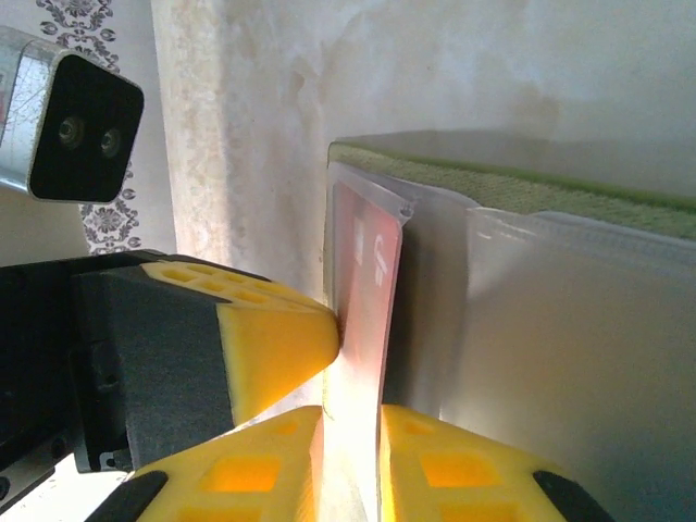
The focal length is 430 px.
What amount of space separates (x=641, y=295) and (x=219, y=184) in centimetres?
26.3

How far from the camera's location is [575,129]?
2.81 inches

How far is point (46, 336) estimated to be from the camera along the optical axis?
0.116m

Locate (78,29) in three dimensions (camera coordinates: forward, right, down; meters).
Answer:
(0.466, -0.297, -0.260)

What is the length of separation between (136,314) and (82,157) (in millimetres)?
55

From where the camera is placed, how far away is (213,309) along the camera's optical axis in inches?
4.53

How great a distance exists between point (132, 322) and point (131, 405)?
2.4 cm

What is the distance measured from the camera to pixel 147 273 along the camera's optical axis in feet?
0.412

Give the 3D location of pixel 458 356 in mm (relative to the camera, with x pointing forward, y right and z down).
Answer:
(104, 27, 22)

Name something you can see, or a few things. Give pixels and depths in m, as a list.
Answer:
- red card (364, 266): 0.115 m

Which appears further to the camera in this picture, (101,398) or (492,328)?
(101,398)

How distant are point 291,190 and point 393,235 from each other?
9.3 centimetres

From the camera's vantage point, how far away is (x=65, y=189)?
0.129m

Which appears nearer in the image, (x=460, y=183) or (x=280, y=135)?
(x=460, y=183)

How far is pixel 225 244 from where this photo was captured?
0.292 m

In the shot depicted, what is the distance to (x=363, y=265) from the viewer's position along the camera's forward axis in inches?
4.57

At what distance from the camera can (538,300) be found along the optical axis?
3.23 inches

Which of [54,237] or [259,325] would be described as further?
[54,237]
